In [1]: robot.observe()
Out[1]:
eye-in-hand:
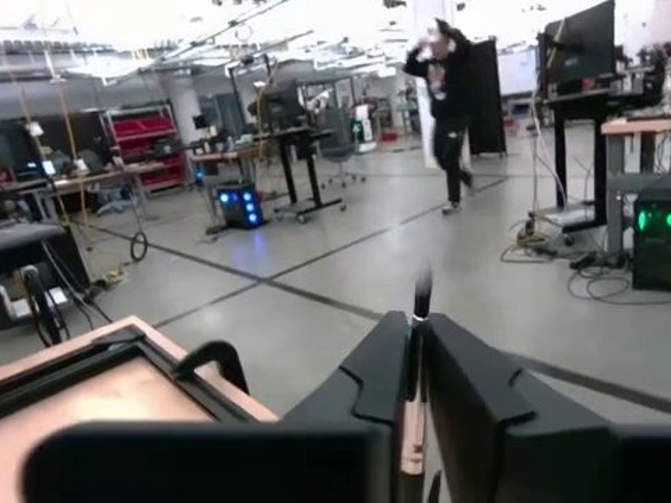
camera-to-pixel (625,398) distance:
160 cm
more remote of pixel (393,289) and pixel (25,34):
pixel (25,34)
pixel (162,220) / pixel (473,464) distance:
644 cm
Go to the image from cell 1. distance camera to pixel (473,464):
7 cm
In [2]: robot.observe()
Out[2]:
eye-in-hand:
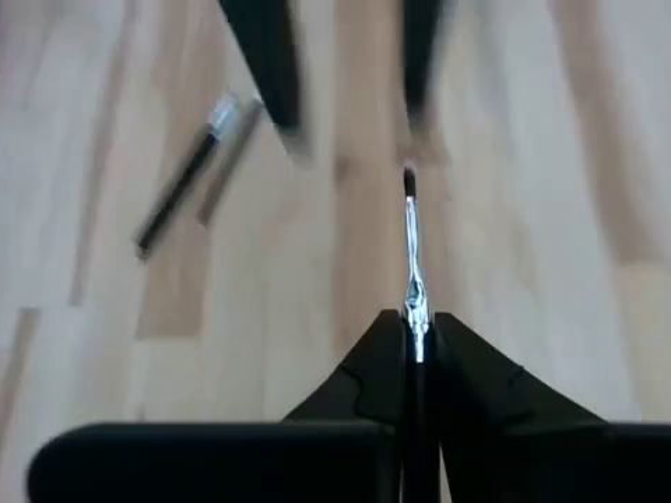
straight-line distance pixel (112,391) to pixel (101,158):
18 cm
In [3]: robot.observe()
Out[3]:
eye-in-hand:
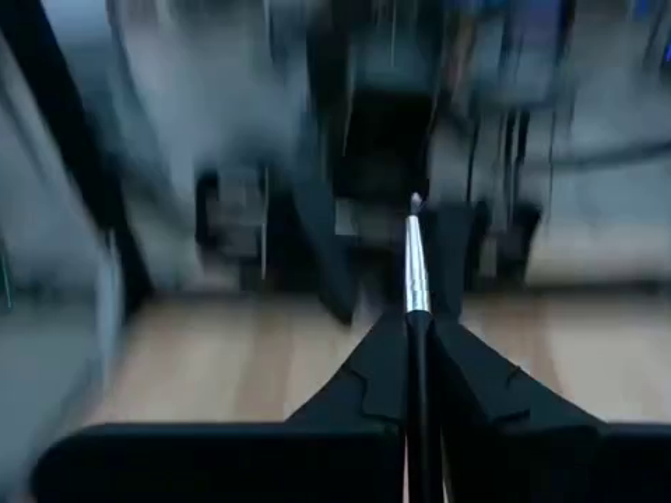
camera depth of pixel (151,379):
55 cm
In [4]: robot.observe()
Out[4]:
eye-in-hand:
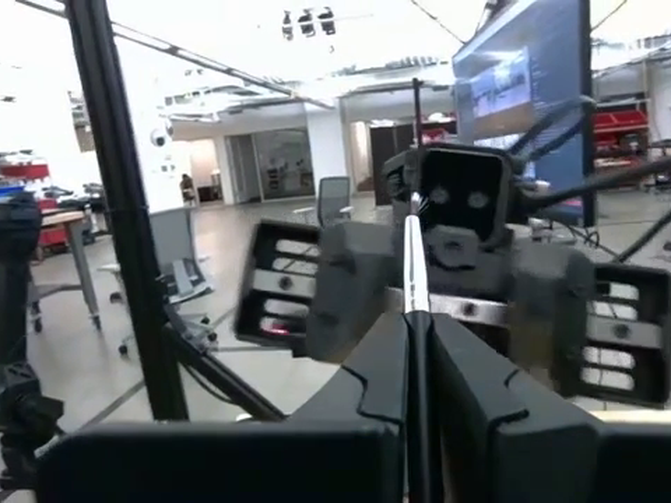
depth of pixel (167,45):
450 cm
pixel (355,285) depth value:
18 cm
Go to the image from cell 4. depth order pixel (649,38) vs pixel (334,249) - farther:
pixel (649,38)
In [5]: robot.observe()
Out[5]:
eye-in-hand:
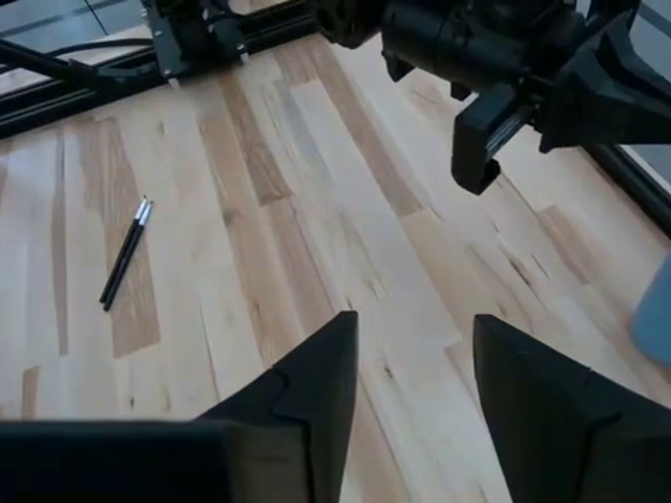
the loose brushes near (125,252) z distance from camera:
52 cm
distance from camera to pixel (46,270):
53 cm
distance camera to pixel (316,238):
49 cm
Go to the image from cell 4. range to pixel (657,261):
384 cm
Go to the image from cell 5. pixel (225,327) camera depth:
45 cm
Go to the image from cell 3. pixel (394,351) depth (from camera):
8 cm
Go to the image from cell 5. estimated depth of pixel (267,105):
62 cm
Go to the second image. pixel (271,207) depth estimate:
33 cm
